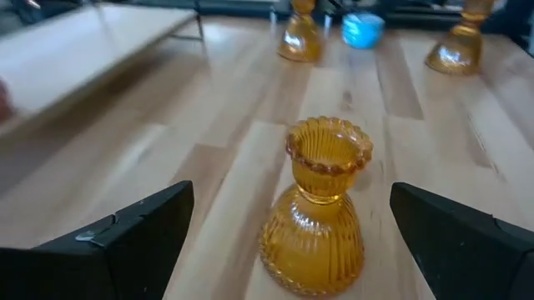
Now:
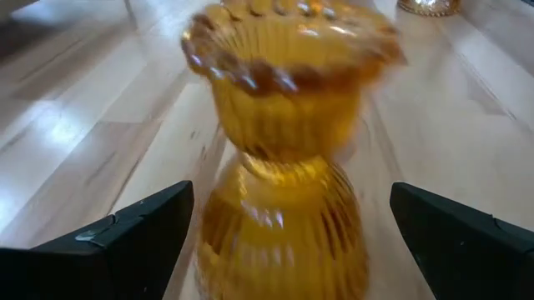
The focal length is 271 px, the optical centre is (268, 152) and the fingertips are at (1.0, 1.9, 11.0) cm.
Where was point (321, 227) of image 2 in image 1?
[335, 228]
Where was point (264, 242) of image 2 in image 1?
[302, 234]
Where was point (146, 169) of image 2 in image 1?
[229, 183]
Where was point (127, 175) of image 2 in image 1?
[216, 188]
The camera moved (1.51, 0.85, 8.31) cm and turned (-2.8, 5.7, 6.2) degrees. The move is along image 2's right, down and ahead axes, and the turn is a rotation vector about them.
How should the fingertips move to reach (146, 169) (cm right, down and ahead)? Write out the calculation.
In image 1: (229, 183)
Lens distortion: small
With the camera's turn undone = (229, 183) rotated by (2.8, -5.7, -6.2) degrees = (204, 176)
Shift in x = 204 - 146 = 58 px
Pixels from centre = 204 - 268 = -64 px
Depth = (focal length × move right - pixels from centre × move ahead) / shift = (271 × 1.51 - (-64) × 8.31) / 58 = (409.21 - (-531.84)) / 58 = 941.05 / 58 = 16.2 cm
Right of the camera = (x - centre x) × depth / focal length = (146 - 268) × 16.2 / 271 = -7.3 cm
Down from the camera = (y - centre y) × depth / focal length = (169 - 152) × 16.2 / 271 = 1.0 cm
From the fingertips = (right, down, depth) - fingertips = (-7.3, 1.0, 16.2) - (1.0, 1.9, 11.0) = (-8.3, -0.9, 5.2) cm
Is that point where the fingertips would close? no
